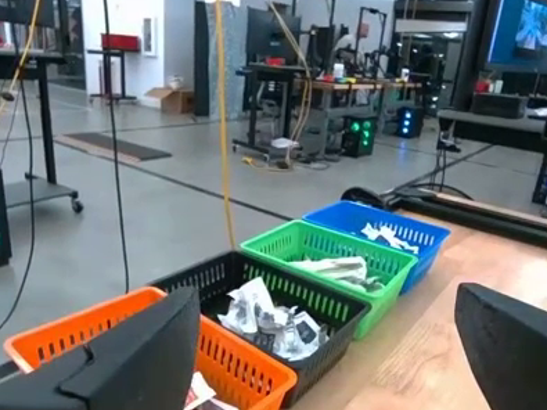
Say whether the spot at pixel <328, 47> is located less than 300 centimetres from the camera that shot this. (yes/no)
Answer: no
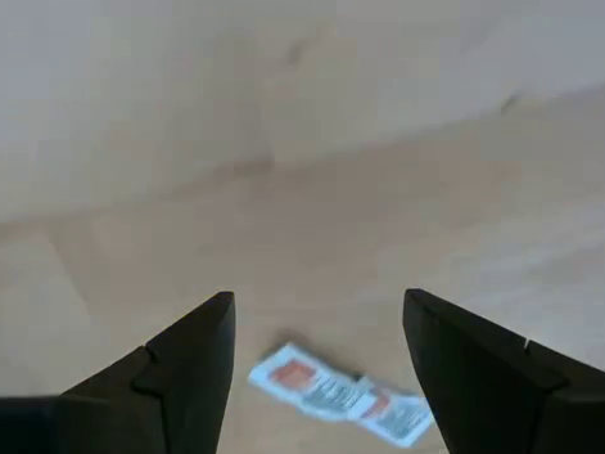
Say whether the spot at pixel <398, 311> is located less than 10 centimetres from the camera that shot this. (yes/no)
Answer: no
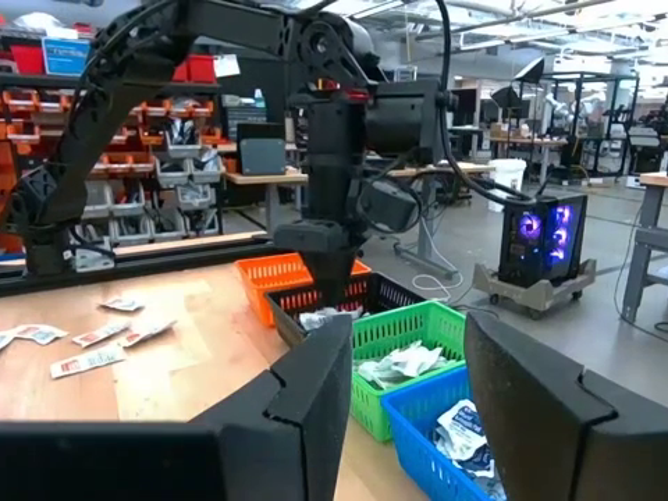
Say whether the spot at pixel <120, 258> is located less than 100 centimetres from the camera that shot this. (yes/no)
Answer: yes
